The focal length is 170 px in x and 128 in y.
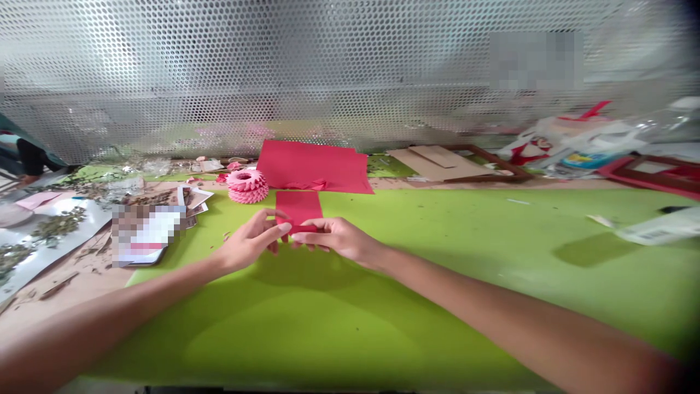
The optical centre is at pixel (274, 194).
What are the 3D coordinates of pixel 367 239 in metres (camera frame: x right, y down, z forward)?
(0.126, 0.081, 0.235)

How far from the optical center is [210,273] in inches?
8.75

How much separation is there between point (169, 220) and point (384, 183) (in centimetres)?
56.6

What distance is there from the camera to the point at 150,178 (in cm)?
54.9

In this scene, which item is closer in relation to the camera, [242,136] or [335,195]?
[335,195]

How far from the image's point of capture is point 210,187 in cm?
50.2

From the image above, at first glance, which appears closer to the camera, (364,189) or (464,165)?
(364,189)

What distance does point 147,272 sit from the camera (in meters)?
0.284

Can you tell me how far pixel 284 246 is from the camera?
29.0cm

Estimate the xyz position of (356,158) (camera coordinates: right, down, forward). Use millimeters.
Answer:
(259, -152, 548)

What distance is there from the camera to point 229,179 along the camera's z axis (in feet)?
1.308

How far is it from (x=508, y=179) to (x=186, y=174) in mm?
929

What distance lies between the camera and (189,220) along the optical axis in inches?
15.16

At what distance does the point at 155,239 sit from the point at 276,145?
0.462 meters

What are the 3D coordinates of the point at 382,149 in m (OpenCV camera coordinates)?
(0.398, -0.221, 0.644)

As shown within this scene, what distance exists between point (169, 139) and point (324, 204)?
36.34 inches

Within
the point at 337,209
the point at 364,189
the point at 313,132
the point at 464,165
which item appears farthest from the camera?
the point at 313,132

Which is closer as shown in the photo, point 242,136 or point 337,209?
point 337,209

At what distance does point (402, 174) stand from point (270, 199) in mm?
419

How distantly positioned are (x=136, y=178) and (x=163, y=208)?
242 mm

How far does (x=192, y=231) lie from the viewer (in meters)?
0.362

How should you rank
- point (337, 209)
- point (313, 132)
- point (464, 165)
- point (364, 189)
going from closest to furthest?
point (337, 209) → point (364, 189) → point (464, 165) → point (313, 132)

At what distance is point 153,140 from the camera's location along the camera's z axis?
2.989 feet
